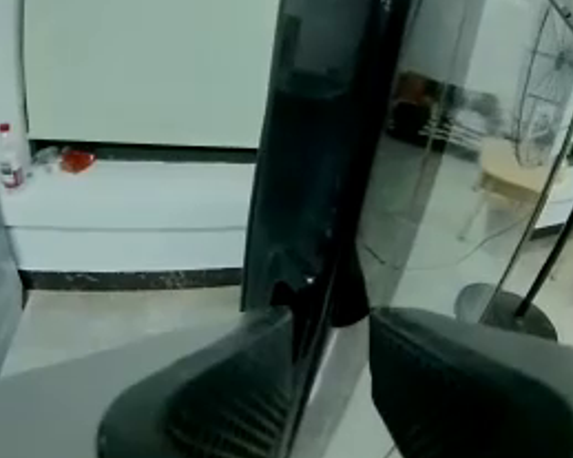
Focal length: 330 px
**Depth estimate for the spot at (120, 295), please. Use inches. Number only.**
48.5

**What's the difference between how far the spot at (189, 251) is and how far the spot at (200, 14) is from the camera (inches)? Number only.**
11.6

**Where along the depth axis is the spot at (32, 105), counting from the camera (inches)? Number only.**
37.6

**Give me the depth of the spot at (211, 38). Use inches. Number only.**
38.1

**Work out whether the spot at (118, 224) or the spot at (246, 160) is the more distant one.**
spot at (246, 160)

